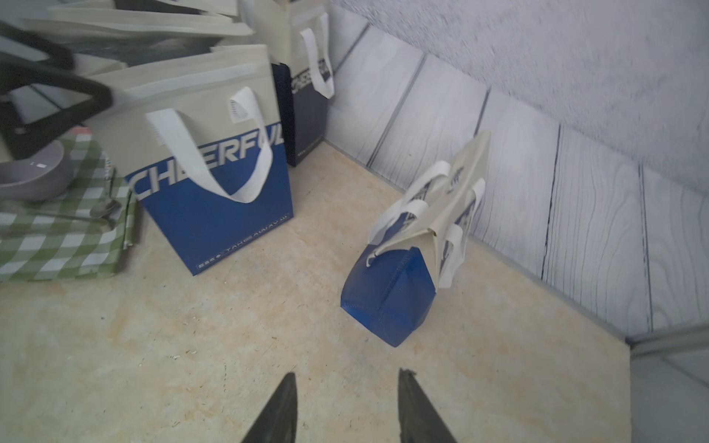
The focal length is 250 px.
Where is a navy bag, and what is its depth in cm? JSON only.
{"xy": [412, 257], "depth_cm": 26.6}
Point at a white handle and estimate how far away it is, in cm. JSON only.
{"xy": [171, 131], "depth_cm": 25.3}
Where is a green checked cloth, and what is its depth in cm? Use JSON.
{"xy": [75, 253], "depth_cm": 37.2}
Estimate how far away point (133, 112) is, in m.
0.234
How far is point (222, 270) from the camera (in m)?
0.412
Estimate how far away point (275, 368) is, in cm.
35.5
